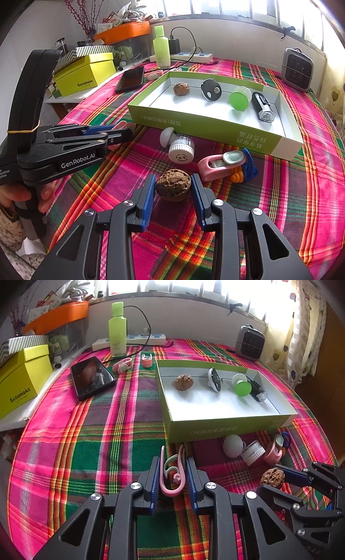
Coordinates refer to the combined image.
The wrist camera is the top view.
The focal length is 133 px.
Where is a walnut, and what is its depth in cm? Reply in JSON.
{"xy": [173, 187], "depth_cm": 10.3}
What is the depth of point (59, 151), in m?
0.073
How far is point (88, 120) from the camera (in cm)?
24.2
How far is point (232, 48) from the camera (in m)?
0.442
